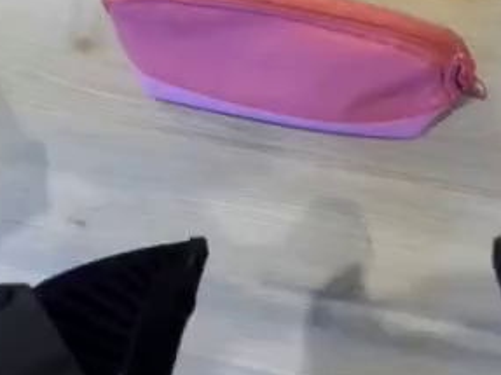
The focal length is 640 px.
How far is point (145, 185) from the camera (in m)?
0.450
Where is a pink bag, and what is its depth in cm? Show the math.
Location: (285, 56)
Edges: (117, 31), (483, 86)
Apparent size = sqrt((483 - 117)**2 + (86 - 31)**2) = 370 px
True size ~ 24.2 cm
Distance from the camera = focal length * true size / apparent size = 640 * 24.2 / 370 = 41.9 cm
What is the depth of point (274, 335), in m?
0.432
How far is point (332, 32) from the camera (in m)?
0.366
